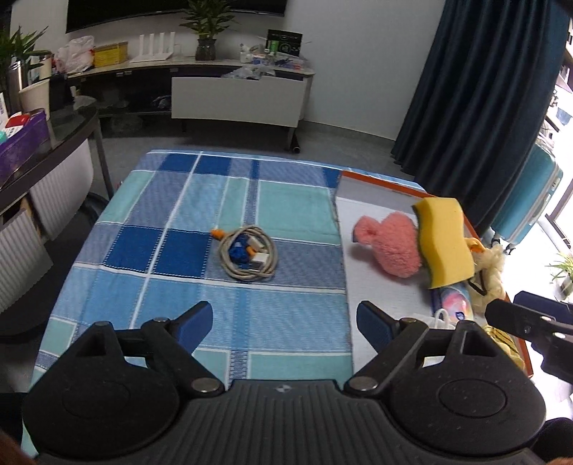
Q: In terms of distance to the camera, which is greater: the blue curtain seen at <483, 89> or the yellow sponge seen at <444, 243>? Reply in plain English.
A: Out of the blue curtain seen at <483, 89> and the yellow sponge seen at <444, 243>, the one further from the camera is the blue curtain.
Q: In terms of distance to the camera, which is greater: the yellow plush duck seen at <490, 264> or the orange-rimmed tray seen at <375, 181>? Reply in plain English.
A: Out of the yellow plush duck seen at <490, 264> and the orange-rimmed tray seen at <375, 181>, the one further from the camera is the orange-rimmed tray.
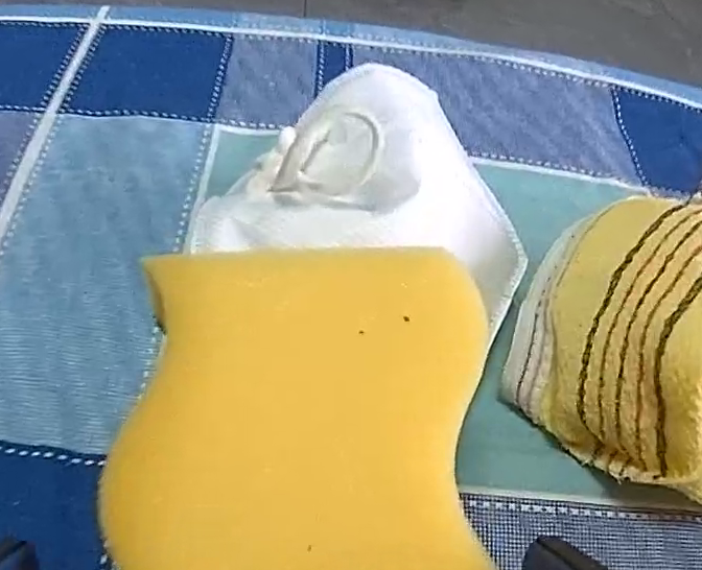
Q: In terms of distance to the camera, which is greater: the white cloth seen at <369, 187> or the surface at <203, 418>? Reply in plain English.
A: Out of the white cloth seen at <369, 187> and the surface at <203, 418>, the one further from the camera is the white cloth seen at <369, 187>.
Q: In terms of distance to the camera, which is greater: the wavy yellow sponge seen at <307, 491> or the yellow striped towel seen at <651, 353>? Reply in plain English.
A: Out of the wavy yellow sponge seen at <307, 491> and the yellow striped towel seen at <651, 353>, the one further from the camera is the yellow striped towel.
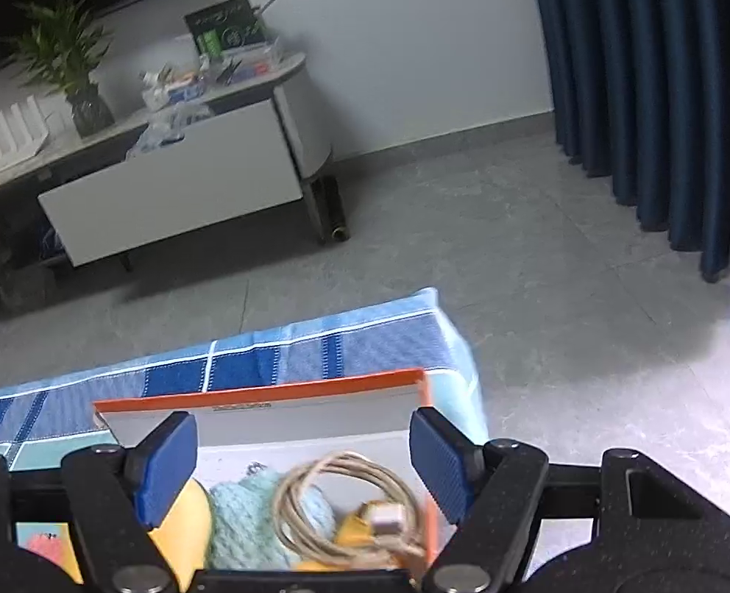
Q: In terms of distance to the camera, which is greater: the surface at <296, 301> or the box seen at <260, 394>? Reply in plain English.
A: Out of the surface at <296, 301> and the box seen at <260, 394>, the one further from the camera is the surface at <296, 301>.
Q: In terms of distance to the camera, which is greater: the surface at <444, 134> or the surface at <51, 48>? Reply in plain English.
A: Out of the surface at <444, 134> and the surface at <51, 48>, the one further from the camera is the surface at <444, 134>.
